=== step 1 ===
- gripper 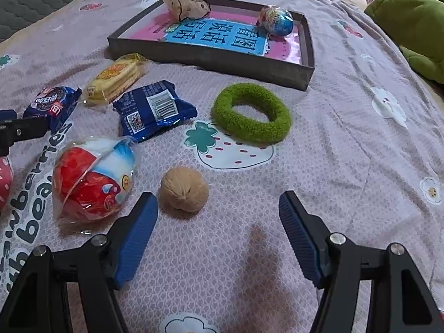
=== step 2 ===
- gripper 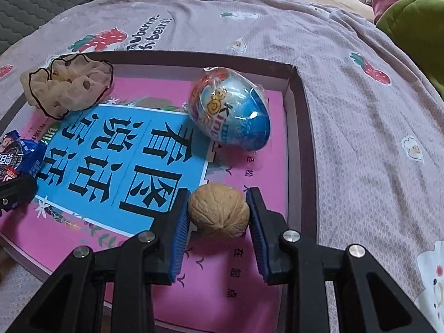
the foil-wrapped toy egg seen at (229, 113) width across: 2.4 inches.
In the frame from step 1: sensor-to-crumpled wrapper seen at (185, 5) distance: 13.5 inches.
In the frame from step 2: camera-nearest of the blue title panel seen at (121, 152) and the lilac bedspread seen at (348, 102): The blue title panel.
